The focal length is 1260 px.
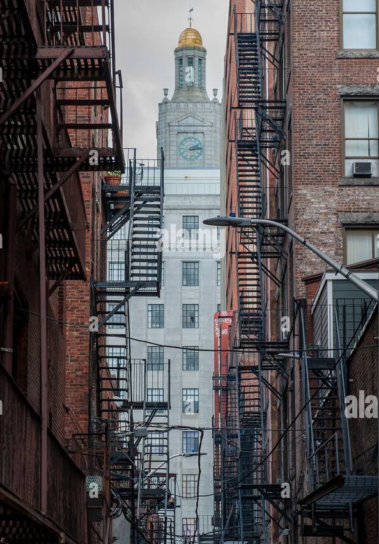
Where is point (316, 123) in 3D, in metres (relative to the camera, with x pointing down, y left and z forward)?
(-3.93, -3.36, 33.56)

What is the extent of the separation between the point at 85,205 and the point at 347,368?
9547 millimetres

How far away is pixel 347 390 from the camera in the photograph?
24717 millimetres

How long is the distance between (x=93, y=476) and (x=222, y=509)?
3252 cm

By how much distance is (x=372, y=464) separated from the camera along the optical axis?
21.7 metres

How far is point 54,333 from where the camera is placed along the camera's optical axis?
2322 centimetres

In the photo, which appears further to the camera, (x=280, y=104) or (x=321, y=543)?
(x=280, y=104)

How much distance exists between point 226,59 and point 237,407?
35.0 m

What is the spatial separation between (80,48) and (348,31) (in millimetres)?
20810

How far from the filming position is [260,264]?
37779 mm

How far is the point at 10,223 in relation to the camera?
54.7ft

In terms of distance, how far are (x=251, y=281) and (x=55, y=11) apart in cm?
3443

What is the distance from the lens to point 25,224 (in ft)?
58.8

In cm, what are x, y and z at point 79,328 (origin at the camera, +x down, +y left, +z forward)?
(132, 259, 2980)

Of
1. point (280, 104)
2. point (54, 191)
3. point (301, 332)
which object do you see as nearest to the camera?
point (54, 191)

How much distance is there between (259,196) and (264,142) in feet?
13.6

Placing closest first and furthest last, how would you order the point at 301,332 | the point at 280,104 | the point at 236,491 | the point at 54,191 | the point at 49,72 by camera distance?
1. the point at 49,72
2. the point at 54,191
3. the point at 301,332
4. the point at 280,104
5. the point at 236,491

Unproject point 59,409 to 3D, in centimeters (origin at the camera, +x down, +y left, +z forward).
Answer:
(261, 247, 2411)

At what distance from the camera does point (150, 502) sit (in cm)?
4841

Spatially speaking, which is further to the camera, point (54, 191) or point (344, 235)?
point (344, 235)

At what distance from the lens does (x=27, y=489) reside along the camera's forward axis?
13.2m

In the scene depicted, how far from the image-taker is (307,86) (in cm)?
3374

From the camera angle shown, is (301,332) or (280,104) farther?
(280,104)
